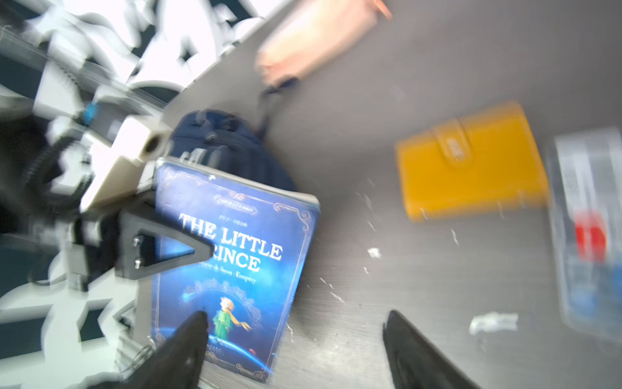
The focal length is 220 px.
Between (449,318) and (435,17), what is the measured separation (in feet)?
1.013

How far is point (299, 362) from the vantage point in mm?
295

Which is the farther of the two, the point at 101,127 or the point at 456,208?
the point at 456,208

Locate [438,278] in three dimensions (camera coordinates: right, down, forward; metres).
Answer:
(0.136, 0.077, 0.214)

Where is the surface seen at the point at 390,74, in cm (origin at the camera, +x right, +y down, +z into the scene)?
(11.5, -14.5, 27.9)

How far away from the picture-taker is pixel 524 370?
0.171 m

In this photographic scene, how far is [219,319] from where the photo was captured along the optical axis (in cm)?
21.1

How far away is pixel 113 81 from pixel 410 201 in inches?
37.57

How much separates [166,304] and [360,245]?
8.48 inches

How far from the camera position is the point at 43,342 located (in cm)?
55.1

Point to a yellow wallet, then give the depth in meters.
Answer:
(470, 169), 0.196 meters

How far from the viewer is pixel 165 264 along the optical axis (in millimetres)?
194

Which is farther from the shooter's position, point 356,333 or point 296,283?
point 356,333

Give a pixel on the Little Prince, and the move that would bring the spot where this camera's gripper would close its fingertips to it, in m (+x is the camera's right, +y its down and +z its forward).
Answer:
[236,269], offset (-0.057, 0.013, 0.103)

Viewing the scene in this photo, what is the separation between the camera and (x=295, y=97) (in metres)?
0.381

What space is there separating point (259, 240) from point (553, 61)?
293 millimetres

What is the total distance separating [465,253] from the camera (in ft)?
0.671

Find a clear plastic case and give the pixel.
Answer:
(593, 229)

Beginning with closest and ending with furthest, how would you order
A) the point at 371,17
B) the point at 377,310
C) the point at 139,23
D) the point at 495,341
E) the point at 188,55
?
the point at 495,341
the point at 377,310
the point at 371,17
the point at 139,23
the point at 188,55

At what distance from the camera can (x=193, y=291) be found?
20.7 cm
